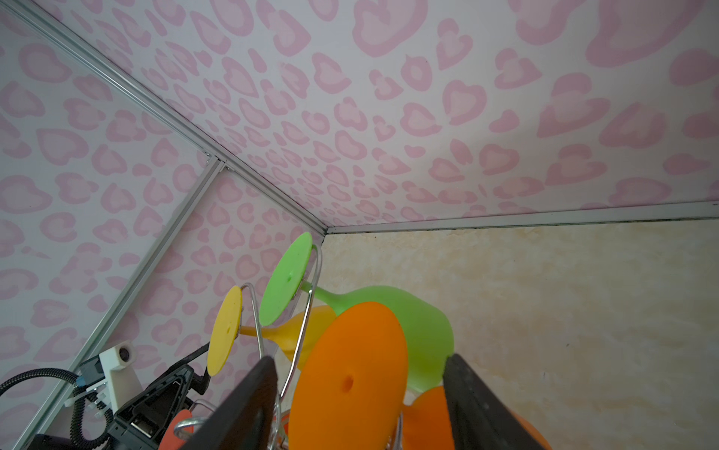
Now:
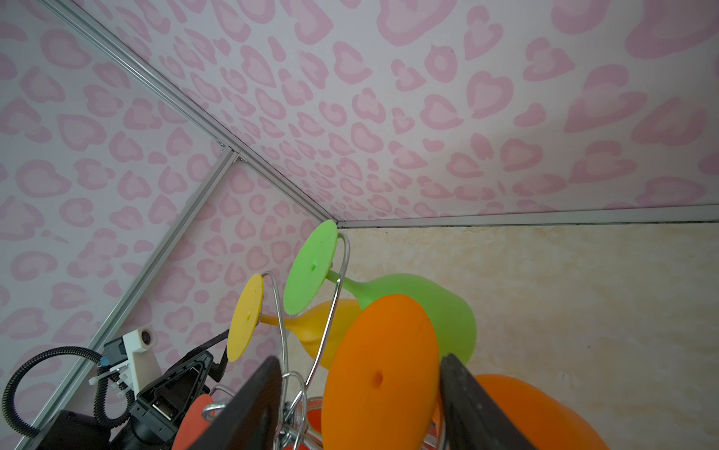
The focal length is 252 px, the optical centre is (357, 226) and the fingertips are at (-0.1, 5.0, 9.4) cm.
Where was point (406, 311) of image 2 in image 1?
[377, 318]
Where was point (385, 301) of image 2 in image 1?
[357, 309]
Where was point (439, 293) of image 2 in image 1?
[412, 300]
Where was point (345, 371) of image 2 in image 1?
[316, 377]
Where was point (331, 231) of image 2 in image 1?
[306, 243]
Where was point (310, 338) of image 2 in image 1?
[291, 347]
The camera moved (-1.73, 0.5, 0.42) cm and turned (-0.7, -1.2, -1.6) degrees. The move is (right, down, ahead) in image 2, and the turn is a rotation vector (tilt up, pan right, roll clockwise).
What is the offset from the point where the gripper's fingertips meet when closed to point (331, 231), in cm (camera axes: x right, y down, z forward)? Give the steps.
Match in image 1: (306, 243)
Lens distortion: small
Corrected for the turn = (306, 243) rotated by (0.7, 1.2, 1.6) degrees = (311, 238)
Disparity in x = 311 - 331 = -20 px
Pixels from centre = 311 - 357 = -46 px
Depth = (focal length * move right - pixels from centre * move ahead) / disparity = (252 * (-1.73) - (-46) * 0.42) / (-20) = (-435.96 - (-19.32)) / (-20) = -416.64 / (-20) = 20.8 cm
Right of the camera = (x - centre x) * depth / focal length = (331 - 357) * 20.8 / 252 = -2.1 cm
Down from the camera = (y - centre y) * depth / focal length = (231 - 226) * 20.8 / 252 = 0.4 cm
Offset = (right, down, depth) - fingertips = (-2.1, 0.4, 20.8) - (-0.1, 5.0, 9.4) = (-2.0, -4.6, 11.4) cm
Between the fingers? no
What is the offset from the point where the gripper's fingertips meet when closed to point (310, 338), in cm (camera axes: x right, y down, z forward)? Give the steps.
Match in image 1: (291, 347)
Lens distortion: small
Corrected for the turn = (291, 347) rotated by (0.7, 1.2, 1.6) degrees = (294, 341)
Disparity in x = 294 - 310 = -16 px
Pixels from centre = 294 - 357 = -63 px
Depth = (focal length * move right - pixels from centre * move ahead) / disparity = (252 * (-1.73) - (-63) * 0.42) / (-16) = (-435.96 - (-26.46)) / (-16) = -409.5 / (-16) = 25.6 cm
Right of the camera: about -4.8 cm
Down from the camera: about 10.6 cm
Offset = (right, down, depth) - fingertips = (-4.8, 10.6, 25.6) - (-0.1, 5.0, 9.4) = (-4.7, 5.6, 16.2) cm
Between the fingers? no
